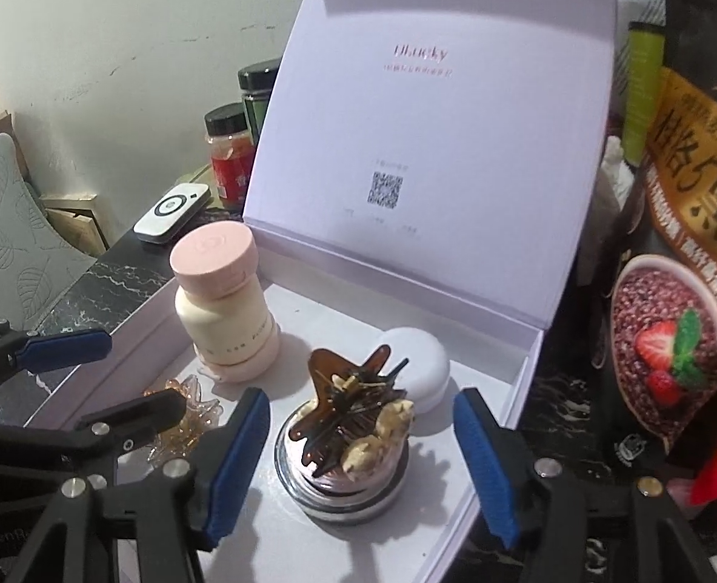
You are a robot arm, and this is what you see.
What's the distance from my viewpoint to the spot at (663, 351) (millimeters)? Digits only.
127
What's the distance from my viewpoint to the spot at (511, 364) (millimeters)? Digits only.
206
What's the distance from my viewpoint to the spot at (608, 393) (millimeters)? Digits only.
173
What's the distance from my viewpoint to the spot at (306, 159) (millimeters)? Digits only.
236
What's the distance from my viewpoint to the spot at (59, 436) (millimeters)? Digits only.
87
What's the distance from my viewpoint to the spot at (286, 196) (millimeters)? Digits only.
248
